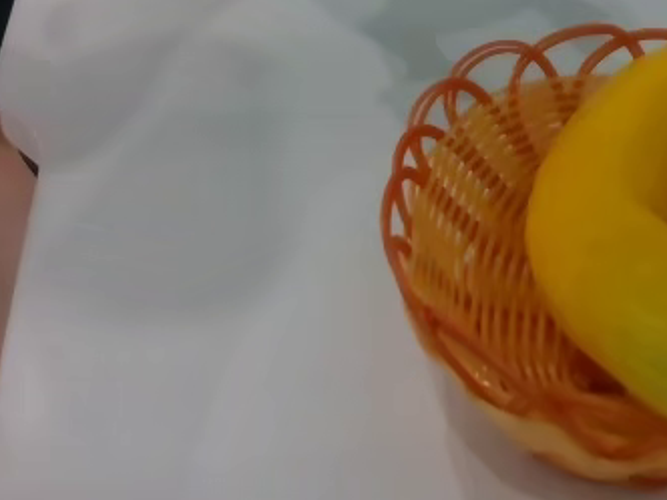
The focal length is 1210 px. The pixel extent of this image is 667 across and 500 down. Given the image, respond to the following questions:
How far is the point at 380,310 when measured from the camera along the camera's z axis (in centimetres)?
34.9

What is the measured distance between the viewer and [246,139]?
432 millimetres

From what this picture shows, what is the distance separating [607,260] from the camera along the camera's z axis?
0.26 m

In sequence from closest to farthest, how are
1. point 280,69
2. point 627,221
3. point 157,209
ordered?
point 627,221, point 157,209, point 280,69

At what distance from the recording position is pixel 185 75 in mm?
476

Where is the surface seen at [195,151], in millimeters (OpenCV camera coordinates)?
(-48, -34, 428)

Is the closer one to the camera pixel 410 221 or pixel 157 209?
pixel 410 221

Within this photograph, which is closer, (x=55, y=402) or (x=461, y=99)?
(x=55, y=402)

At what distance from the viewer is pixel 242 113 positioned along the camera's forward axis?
0.45 m

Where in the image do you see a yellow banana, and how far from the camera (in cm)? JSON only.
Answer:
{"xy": [647, 241], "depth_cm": 25.8}

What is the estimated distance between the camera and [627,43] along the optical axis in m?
0.38

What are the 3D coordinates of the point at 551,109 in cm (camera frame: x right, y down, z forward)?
(6.9, -4.4, 37.9)

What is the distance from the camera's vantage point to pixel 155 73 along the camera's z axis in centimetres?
47.7

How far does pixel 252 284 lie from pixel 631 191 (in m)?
0.12

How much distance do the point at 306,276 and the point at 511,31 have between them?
17.7 cm

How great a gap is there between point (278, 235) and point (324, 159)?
46 mm

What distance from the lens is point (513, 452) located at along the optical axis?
0.30 m

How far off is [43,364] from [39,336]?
0.01 m

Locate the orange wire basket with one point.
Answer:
[469, 245]
